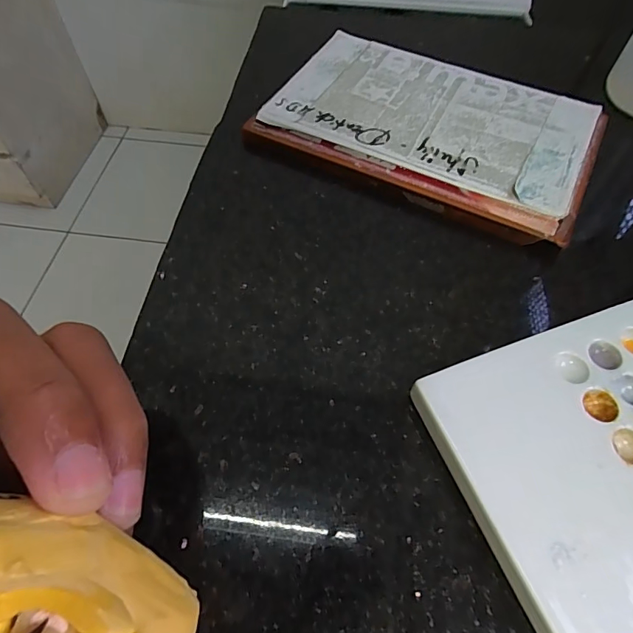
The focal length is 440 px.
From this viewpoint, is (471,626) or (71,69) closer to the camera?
(471,626)

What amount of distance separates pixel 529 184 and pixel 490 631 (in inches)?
6.35

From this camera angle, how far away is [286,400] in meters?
0.151

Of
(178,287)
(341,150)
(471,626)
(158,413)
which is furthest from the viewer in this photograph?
(341,150)

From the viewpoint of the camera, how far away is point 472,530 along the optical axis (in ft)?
0.426

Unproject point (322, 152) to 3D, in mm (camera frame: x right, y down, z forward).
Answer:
(3, -77, 206)

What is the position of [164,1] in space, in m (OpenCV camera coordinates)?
(-0.399, -0.829, 1.158)

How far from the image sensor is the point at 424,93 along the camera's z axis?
21.9cm

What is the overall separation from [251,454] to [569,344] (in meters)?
0.113

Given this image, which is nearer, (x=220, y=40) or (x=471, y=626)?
(x=471, y=626)

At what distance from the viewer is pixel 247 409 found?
0.149 m

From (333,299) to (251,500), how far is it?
78 millimetres

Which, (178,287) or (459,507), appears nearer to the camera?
(459,507)

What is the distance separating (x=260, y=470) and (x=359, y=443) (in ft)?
0.107

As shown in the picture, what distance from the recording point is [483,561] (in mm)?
126

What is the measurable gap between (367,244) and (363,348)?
50 millimetres

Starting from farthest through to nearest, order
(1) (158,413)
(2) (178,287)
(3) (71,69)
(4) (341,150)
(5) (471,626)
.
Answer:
(3) (71,69)
(4) (341,150)
(2) (178,287)
(1) (158,413)
(5) (471,626)

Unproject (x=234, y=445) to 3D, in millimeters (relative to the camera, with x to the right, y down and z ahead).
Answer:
(-26, 42, 142)

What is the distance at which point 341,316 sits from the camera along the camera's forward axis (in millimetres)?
168

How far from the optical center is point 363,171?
0.201 m

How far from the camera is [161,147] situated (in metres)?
1.494

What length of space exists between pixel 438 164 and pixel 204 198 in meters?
0.105

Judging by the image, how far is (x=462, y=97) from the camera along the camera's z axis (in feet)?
0.714
